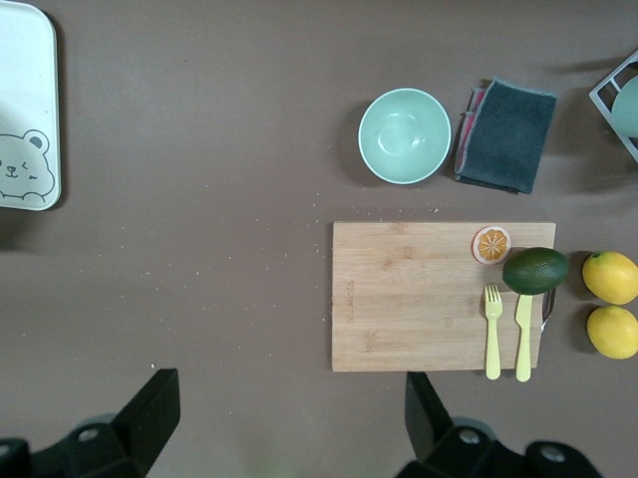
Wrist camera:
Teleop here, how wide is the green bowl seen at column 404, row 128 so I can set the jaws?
11.7 centimetres
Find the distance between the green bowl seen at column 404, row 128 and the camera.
52.7 centimetres
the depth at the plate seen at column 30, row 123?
52.6 centimetres
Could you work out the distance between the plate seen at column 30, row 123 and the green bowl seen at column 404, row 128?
51.4 centimetres
